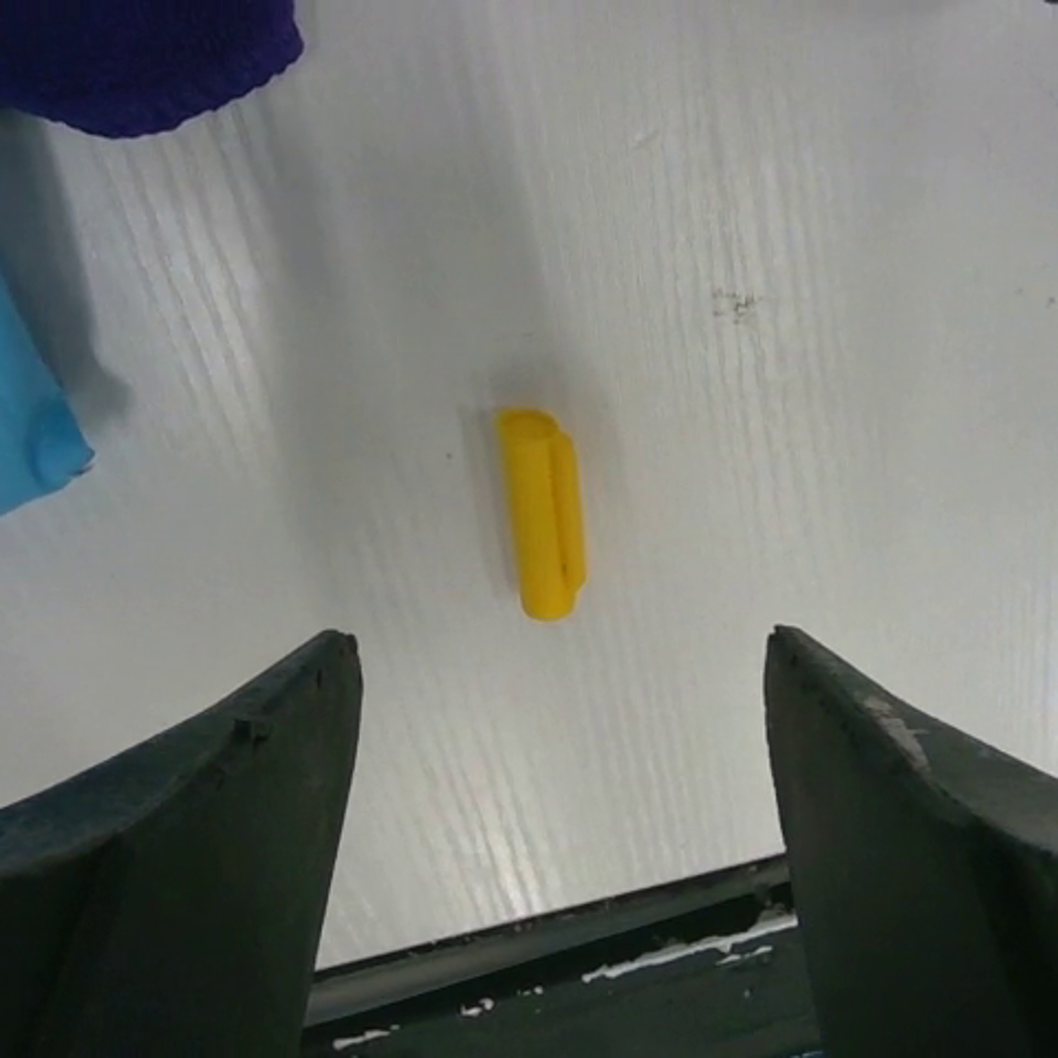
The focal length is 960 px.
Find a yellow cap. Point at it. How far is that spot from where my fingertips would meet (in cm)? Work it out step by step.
Where the fingertips would meet: at (558, 651), depth ≈ 14.9 cm
Yellow cap: at (538, 450), depth ≈ 17.6 cm
Forward = object depth - fingertip depth = 17.6 - 14.9 = 2.7 cm
Right of the fingertips ≈ -0.4 cm
Down from the fingertips ≈ -3.4 cm
Distance = √(forward² + right² + down²) = √(2.7² + (-0.4)² + (-3.4)²) = 4.4 cm
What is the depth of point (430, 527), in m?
0.189
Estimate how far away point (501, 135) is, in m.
0.158
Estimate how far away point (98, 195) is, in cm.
15.4
